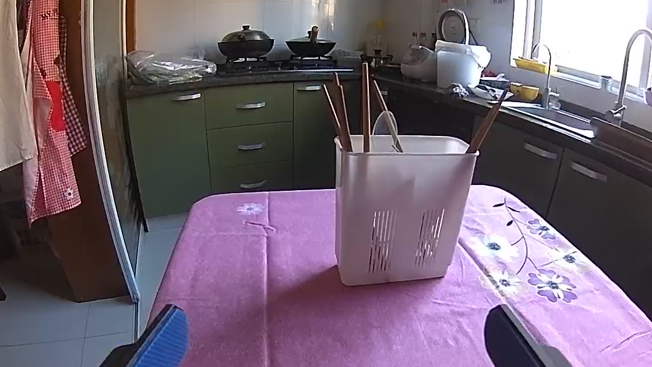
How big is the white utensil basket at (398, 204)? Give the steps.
Real size ~ 16.2 cm
Edges: (406, 135), (406, 279)
Apparent size = 279 - 135 = 144 px
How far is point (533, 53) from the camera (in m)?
1.52
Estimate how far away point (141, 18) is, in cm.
171.1
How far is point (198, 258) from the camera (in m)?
0.43
